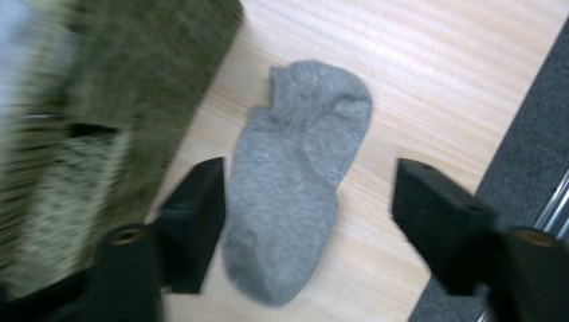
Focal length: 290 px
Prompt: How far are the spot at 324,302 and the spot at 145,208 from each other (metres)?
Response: ~0.137 m

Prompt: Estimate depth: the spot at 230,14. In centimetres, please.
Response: ~16.6 cm

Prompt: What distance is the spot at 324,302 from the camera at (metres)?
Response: ~0.201 m

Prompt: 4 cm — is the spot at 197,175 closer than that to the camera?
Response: no

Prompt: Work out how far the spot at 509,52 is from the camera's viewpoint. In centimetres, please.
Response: ~18.4 cm

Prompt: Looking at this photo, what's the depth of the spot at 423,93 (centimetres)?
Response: ~18.8 cm

